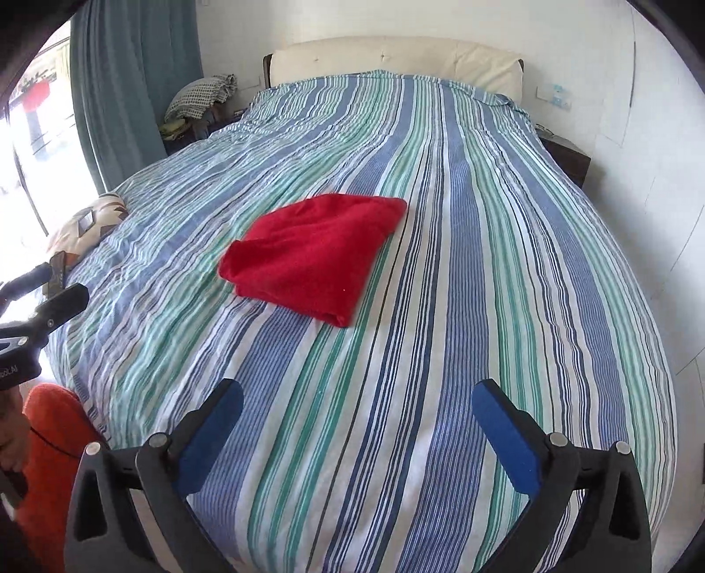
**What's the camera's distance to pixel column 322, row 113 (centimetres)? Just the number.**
110.0

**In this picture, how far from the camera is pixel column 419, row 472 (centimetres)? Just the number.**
19.8

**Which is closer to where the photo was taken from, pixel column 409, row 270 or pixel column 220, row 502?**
pixel column 220, row 502

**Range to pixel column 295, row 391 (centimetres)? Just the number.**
25.3

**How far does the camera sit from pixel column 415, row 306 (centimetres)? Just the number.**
30.7

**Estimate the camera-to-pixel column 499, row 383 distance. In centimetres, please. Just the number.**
24.3

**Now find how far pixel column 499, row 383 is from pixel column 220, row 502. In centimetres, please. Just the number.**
30.4

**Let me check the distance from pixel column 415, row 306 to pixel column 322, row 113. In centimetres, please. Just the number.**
126.9

